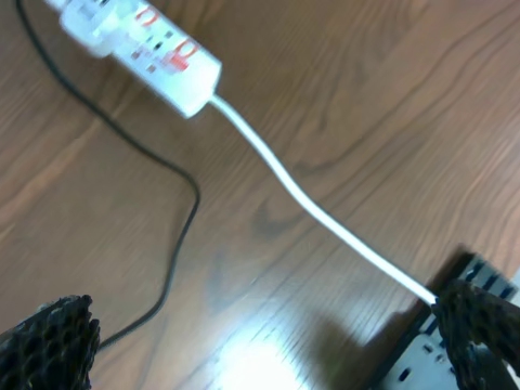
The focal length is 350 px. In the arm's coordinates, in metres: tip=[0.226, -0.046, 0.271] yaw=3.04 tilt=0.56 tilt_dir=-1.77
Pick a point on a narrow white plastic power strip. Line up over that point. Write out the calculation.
Narrow white plastic power strip: pixel (121, 28)
Where the gripper would land: (239, 261)
Offset right in the picture ≈ -0.121 m
Offset up in the picture ≈ 0.229 m
Picture right, in the arm's axes = (cos(yaw), sin(yaw)) = (cos(3.04), sin(3.04)) = (-0.995, 0.101)
Picture up, in the arm's axes = (-sin(yaw), cos(yaw)) = (-0.101, -0.995)
Move = offset right * picture right + offset up * picture up = -0.121 * (-0.995, 0.101) + 0.229 * (-0.101, -0.995) = (0.097, -0.240) m
Goal = tip + move = (0.226, -0.046) + (0.097, -0.240) = (0.323, -0.286) m
Distance to move = sqrt(0.097^2 + (-0.240)^2) = 0.259 m
Lined up before moving (within 0.02 m)? 0.259 >= 0.02, so no
